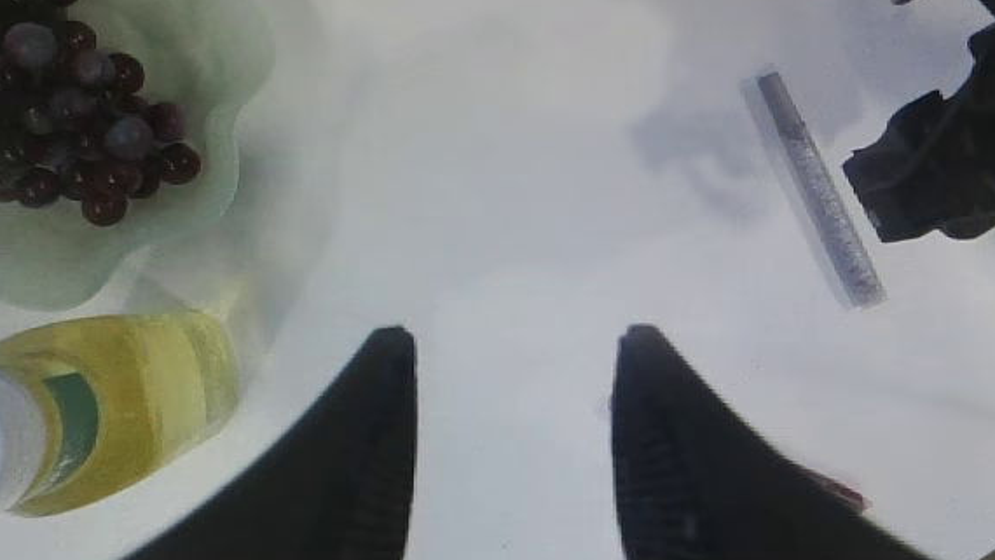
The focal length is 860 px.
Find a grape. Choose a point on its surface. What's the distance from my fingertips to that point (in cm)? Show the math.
Where the fingertips would meet: pixel (516, 386), depth: about 12.0 cm
Grape: pixel (28, 40), depth: about 34.8 cm
Ahead = object depth - fingertip depth = 34.8 - 12.0 = 22.8 cm
Right of the fingertips: about -19.2 cm
Down from the fingertips: about -7.9 cm
Straight-line distance = sqrt(ahead^2 + right^2 + down^2) = sqrt(22.8^2 + (-19.2)^2 + (-7.9)^2) = 30.8 cm
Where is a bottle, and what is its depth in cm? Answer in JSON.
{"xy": [70, 410], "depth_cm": 25.1}
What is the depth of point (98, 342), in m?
0.288
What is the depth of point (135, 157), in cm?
36.2
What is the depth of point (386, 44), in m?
0.451
